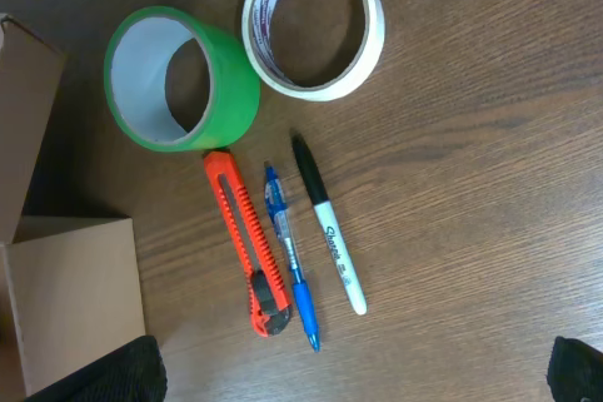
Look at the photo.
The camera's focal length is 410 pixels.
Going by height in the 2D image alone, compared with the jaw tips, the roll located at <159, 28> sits higher.
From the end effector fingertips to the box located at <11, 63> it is 295 mm.
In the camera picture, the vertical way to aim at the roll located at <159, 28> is up.
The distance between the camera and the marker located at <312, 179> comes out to 289 mm.
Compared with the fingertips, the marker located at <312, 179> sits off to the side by 36 mm left.
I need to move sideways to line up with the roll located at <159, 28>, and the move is 136 mm left.
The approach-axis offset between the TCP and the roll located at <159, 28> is 222 mm.
